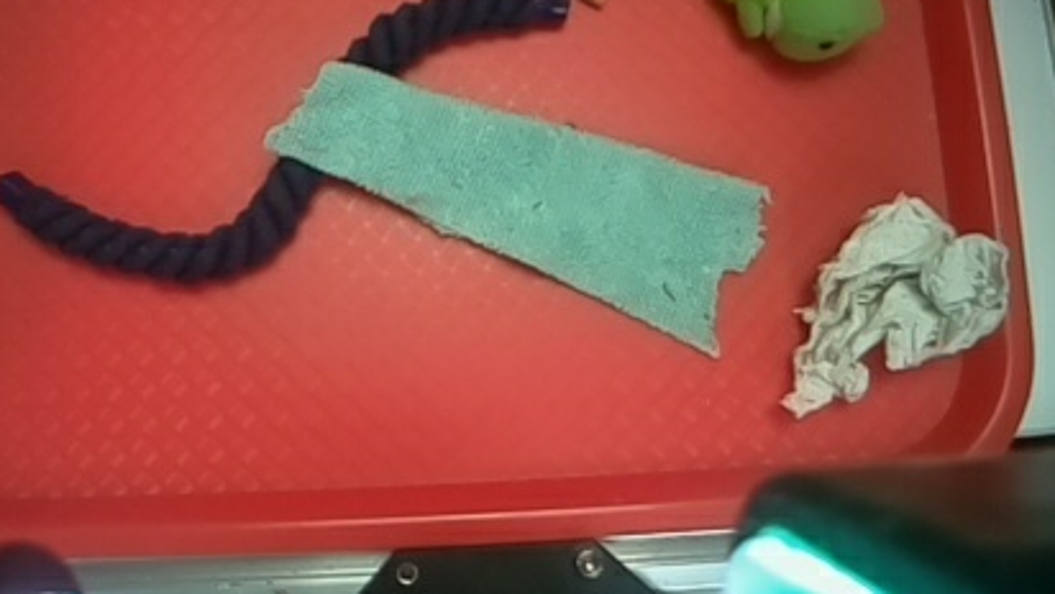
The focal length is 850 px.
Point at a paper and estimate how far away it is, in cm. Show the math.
Pixel: (900, 300)
Edge pixels: (808, 331), (1001, 241)
Size in pixels = sqrt((1001 - 808)^2 + (331 - 241)^2) = 213 px
Actual size: about 6.6 cm
Distance = focal length * actual size / size in pixels = 850 * 6.6 / 213 = 26.3 cm
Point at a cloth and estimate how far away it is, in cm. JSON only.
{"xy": [536, 193], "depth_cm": 29.0}
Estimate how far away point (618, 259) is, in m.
0.290
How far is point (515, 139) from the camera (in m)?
0.289
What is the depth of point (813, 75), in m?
0.301
